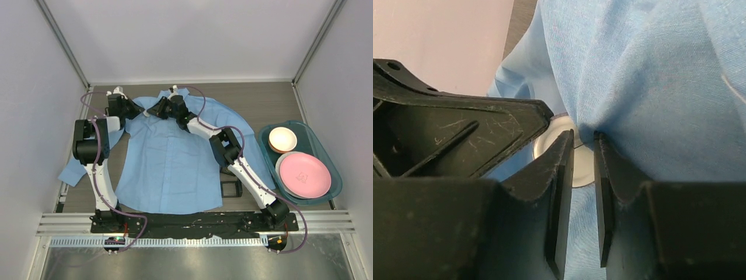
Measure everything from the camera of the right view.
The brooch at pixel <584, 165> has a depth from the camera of 6 inches.
